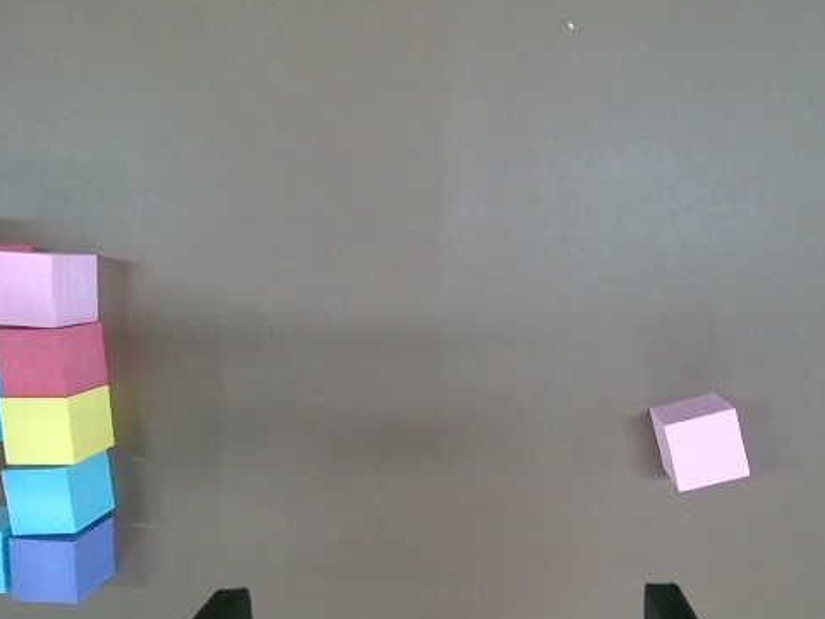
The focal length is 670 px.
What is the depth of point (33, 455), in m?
0.571
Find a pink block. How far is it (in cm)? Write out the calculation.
Location: (697, 429)
Opposite edges: (661, 451), (740, 432)
Apparent size = sqrt((740 - 661)^2 + (451 - 432)^2) = 81 px
Real size: about 6.6 cm
Distance = focal length * real size / apparent size = 670 * 6.6 / 81 = 54.6 cm
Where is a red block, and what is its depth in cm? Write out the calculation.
Location: (45, 362)
Opposite edges: (48, 329), (53, 396)
Apparent size = sqrt((53 - 48)^2 + (396 - 329)^2) = 67 px
Real size: about 5.7 cm
Distance = focal length * real size / apparent size = 670 * 5.7 / 67 = 57.0 cm
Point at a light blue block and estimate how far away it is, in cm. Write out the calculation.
Location: (52, 499)
Opposite edges: (55, 468), (67, 534)
Apparent size = sqrt((67 - 55)^2 + (534 - 468)^2) = 67 px
Real size: about 6.1 cm
Distance = focal length * real size / apparent size = 670 * 6.1 / 67 = 61.0 cm
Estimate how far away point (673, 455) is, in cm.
55.3
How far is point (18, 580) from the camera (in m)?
0.591
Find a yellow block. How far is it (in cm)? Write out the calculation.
Location: (45, 431)
Opposite edges: (53, 399), (61, 465)
Apparent size = sqrt((61 - 53)^2 + (465 - 399)^2) = 66 px
Real size: about 5.9 cm
Distance = focal length * real size / apparent size = 670 * 5.9 / 66 = 59.9 cm
